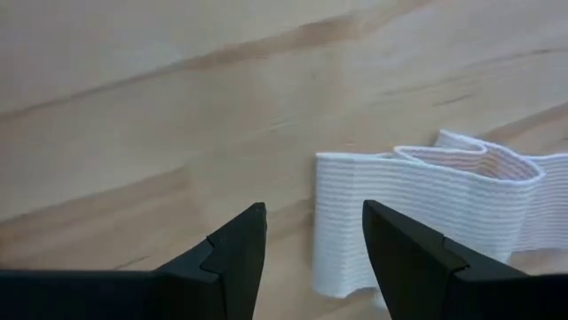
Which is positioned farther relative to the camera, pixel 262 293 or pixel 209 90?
pixel 262 293

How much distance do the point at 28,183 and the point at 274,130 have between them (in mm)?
119

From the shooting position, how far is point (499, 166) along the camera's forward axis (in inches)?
6.83

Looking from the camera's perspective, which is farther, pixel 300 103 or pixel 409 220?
pixel 300 103

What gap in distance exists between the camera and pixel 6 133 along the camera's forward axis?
0.13 m

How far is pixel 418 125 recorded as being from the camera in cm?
16.8

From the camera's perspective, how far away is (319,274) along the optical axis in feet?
0.59

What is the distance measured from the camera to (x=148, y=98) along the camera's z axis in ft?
0.44

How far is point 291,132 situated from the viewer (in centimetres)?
15.3

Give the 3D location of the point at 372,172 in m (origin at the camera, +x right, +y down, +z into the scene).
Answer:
(0.047, 0.005, 0.157)

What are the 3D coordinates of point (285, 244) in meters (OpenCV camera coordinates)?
(-0.001, 0.049, 0.172)

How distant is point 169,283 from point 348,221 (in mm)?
141

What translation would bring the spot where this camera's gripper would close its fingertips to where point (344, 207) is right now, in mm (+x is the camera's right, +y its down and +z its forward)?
(23, 6, 53)

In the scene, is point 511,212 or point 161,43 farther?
point 511,212

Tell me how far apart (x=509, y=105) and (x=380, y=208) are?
0.14m

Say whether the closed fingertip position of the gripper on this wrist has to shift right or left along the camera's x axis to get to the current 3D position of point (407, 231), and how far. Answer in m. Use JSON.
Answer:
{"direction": "right", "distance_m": 0.022}

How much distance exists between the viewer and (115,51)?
0.412ft

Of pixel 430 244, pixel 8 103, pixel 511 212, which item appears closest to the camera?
pixel 430 244

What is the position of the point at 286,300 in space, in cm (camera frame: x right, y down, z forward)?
(0.0, 8.9, 18.5)

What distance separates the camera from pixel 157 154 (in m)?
0.14

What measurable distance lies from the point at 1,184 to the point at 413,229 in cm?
17.5

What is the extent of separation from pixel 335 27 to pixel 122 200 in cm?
13.8

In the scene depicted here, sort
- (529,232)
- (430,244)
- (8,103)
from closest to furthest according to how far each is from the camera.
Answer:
(430,244) < (8,103) < (529,232)

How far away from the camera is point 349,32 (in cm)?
14.4

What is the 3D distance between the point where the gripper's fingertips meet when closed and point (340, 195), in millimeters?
55

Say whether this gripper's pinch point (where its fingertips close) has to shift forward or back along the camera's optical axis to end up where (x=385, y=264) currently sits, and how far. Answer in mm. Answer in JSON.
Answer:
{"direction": "back", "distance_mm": 26}
